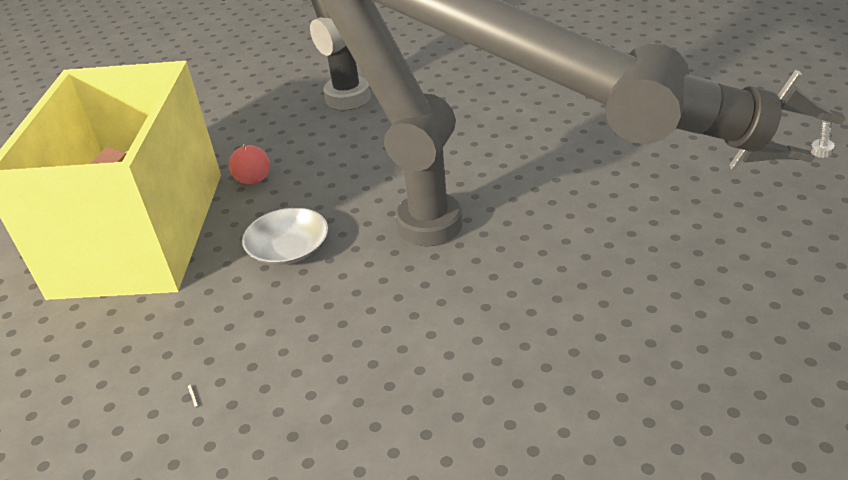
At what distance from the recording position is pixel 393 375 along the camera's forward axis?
958 millimetres

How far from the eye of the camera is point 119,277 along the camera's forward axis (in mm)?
1098

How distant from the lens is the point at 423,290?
3.523ft

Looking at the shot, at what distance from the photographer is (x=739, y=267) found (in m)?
1.06

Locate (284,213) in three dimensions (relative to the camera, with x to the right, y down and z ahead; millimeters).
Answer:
(-220, -42, 1202)

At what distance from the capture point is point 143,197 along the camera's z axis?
1015 mm

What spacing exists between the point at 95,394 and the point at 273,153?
1.854ft

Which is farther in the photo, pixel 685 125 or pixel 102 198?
pixel 102 198

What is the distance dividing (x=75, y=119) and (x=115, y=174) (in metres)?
0.31

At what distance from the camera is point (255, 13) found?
1.91 metres

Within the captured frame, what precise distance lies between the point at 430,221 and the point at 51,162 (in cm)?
57.6

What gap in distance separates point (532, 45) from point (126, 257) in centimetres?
63.5

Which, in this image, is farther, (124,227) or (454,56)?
(454,56)

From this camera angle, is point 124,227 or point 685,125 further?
point 124,227

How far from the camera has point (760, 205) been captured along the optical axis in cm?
115.8

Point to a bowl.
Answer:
(285, 236)

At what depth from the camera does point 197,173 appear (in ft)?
4.03

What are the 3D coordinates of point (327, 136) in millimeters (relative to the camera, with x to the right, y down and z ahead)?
(-180, -193, 1419)
